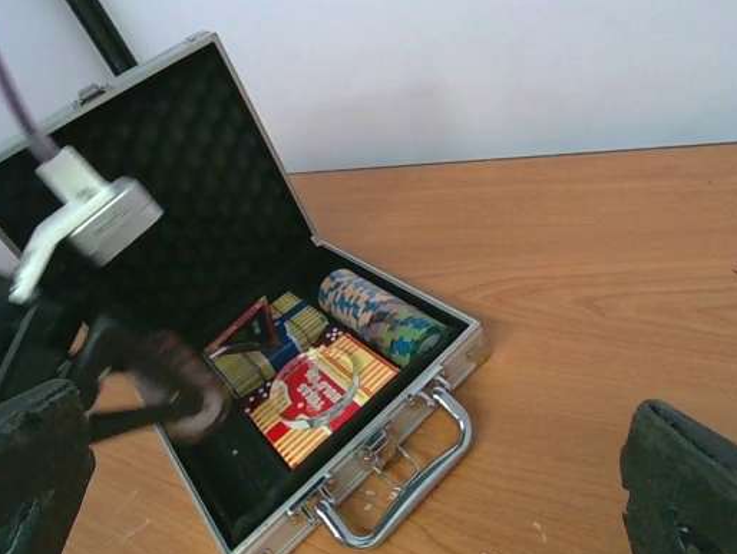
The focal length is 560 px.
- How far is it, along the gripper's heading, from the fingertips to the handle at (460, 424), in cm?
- 17.2 centimetres.
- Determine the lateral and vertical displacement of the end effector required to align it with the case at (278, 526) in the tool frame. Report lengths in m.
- It's 0.044 metres to the left and 0.219 metres down.
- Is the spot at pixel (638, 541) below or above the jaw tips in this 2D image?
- In the 2D image, the spot at pixel (638, 541) is below the jaw tips.
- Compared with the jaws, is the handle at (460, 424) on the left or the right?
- Right, I think.
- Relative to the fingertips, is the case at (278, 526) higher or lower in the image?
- In the image, the case at (278, 526) appears lower than the fingertips.
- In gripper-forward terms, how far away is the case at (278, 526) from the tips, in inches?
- About 5.0 inches, forward only.
